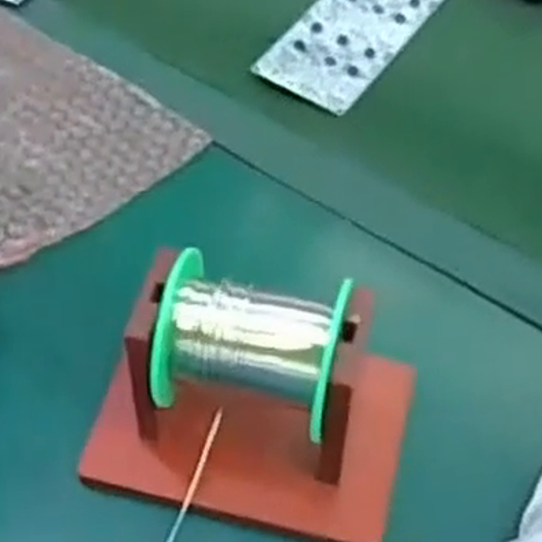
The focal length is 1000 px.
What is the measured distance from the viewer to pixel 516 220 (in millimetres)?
574

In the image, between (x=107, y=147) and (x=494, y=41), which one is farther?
(x=494, y=41)

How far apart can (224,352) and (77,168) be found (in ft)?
0.759

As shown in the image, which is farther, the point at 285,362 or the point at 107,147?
the point at 107,147

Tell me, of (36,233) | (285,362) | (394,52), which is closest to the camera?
(285,362)

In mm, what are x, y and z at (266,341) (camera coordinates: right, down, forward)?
(-2, 28, 399)

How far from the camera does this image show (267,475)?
44.2cm

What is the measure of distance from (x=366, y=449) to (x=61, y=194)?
9.43 inches

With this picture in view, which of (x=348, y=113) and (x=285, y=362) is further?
(x=348, y=113)

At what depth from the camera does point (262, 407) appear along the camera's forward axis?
44.6 cm

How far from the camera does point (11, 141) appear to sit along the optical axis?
60.3 centimetres

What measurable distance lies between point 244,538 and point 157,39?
36.7 cm

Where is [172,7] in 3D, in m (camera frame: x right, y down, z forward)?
(-0.069, -0.183, 0.699)

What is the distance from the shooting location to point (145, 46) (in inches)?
26.31

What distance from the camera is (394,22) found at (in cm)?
70.6

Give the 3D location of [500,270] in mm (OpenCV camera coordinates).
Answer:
(124, 0, 550)

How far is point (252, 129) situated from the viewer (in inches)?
24.38

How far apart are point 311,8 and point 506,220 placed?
22.9cm

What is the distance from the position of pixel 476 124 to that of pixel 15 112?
0.946 ft

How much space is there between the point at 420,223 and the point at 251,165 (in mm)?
106

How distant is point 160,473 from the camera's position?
1.469 feet

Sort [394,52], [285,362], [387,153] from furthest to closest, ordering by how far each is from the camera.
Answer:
1. [394,52]
2. [387,153]
3. [285,362]

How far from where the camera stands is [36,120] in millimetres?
618
